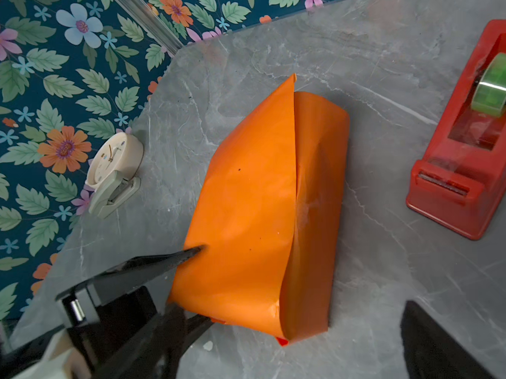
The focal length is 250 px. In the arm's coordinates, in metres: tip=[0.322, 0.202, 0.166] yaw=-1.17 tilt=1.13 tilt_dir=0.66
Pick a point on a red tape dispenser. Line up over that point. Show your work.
Red tape dispenser: at (505, 89)
Going straight down, the gripper lands at: (377, 337)
Offset right in the picture ~ 0.127 m
Offset up in the picture ~ 0.129 m
Picture right, in the arm's axes = (cos(yaw), sin(yaw)) = (cos(-1.17), sin(-1.17)) = (0.390, -0.921)
Picture up, in the arm's axes = (-sin(yaw), cos(yaw)) = (0.921, 0.390)
Move = offset right * picture right + offset up * picture up = 0.127 * (0.390, -0.921) + 0.129 * (0.921, 0.390) = (0.168, -0.067) m
Goal = tip + move = (0.322, 0.202) + (0.168, -0.067) = (0.490, 0.135) m
Distance to move = sqrt(0.168**2 + (-0.067)**2) = 0.181 m
Lined up to begin with (within 0.02 m)? 0.181 >= 0.02, so no
